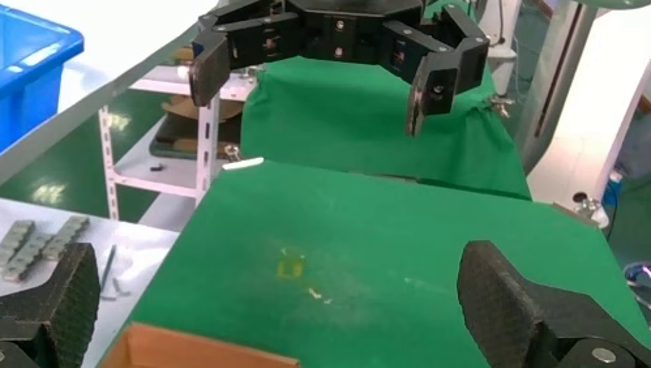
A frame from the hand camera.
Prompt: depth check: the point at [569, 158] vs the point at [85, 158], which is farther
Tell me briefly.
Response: The point at [85, 158] is deeper.

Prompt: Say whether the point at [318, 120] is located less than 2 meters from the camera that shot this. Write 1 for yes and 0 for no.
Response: 1

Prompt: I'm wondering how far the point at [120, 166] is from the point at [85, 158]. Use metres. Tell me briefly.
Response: 0.56 meters

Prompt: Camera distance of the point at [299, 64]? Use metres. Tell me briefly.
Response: Close to 1.49 meters.

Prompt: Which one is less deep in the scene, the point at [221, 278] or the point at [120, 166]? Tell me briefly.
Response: Going with the point at [221, 278].

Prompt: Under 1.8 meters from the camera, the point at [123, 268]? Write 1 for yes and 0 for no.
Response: 1

